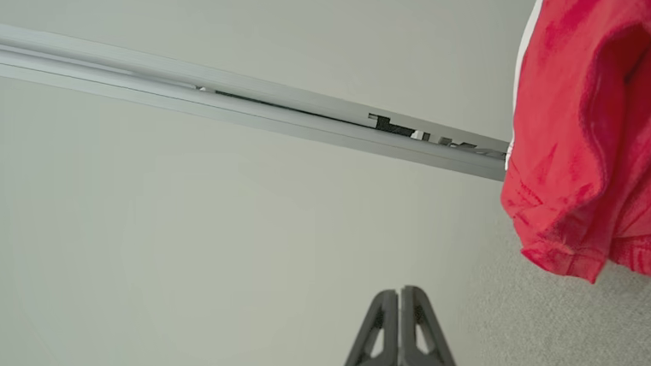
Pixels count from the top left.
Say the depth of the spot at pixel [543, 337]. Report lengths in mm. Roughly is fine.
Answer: 243 mm
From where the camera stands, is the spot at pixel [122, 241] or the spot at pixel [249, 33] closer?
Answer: the spot at pixel [249, 33]
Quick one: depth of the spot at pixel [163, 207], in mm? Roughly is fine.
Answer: 690 mm
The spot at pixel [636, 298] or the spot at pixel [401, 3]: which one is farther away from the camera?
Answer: the spot at pixel [401, 3]
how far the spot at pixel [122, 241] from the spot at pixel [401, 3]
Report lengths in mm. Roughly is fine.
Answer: 543 mm
